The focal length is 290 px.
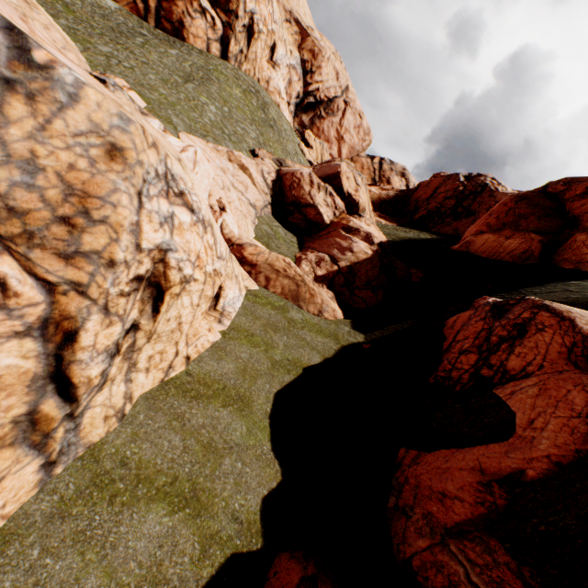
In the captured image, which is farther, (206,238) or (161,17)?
(161,17)

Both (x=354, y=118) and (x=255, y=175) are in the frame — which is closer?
(x=255, y=175)

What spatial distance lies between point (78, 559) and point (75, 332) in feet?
14.1

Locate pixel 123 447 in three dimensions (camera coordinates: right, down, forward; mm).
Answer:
(-4223, 3813, 7285)

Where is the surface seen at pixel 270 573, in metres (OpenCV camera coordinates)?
(-0.53, 6.33, 6.65)

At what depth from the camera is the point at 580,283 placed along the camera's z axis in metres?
15.3

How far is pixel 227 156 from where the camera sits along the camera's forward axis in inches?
866

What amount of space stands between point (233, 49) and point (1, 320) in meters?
48.0

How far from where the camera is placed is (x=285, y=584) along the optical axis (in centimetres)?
642

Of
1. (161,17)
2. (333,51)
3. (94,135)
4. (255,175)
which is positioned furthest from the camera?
(333,51)

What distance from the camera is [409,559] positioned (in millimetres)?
7441

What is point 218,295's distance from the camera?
12.1 m

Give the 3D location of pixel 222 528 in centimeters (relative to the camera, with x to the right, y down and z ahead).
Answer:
(-168, 555, 696)

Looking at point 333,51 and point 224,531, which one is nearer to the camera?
point 224,531

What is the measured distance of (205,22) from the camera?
35.5m

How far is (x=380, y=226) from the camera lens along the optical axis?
121 feet

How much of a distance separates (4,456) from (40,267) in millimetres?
3451

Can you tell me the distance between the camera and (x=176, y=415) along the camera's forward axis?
8.48 m

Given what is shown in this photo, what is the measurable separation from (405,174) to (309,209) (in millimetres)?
62864

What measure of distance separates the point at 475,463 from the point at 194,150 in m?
16.3

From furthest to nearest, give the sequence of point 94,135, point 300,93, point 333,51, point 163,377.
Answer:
1. point 333,51
2. point 300,93
3. point 163,377
4. point 94,135

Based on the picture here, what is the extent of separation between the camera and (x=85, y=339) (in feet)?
18.9

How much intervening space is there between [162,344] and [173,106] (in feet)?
73.7
